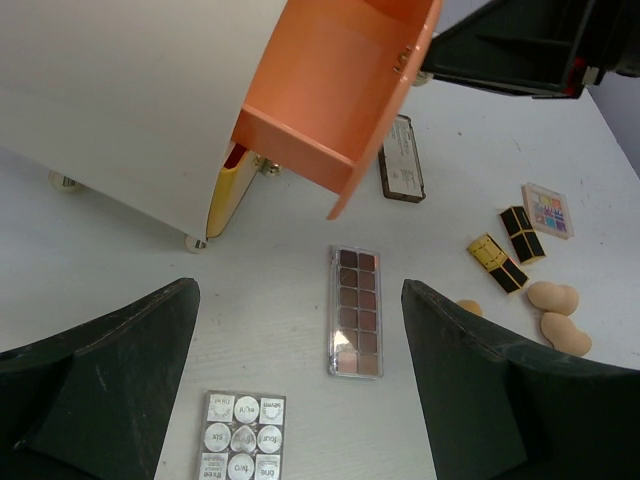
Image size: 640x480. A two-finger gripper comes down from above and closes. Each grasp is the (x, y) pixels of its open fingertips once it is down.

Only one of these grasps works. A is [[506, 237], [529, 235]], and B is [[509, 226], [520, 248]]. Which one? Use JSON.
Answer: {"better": "A", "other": "too_narrow"}

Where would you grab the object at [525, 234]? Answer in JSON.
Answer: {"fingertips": [[501, 207], [530, 268]]}

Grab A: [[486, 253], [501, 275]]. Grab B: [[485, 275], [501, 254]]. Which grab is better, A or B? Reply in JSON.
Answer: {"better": "B", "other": "too_narrow"}

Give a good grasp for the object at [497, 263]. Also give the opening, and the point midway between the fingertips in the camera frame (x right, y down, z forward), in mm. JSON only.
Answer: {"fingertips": [[471, 236], [516, 293]], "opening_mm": 86, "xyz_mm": [220, 25, 474]}

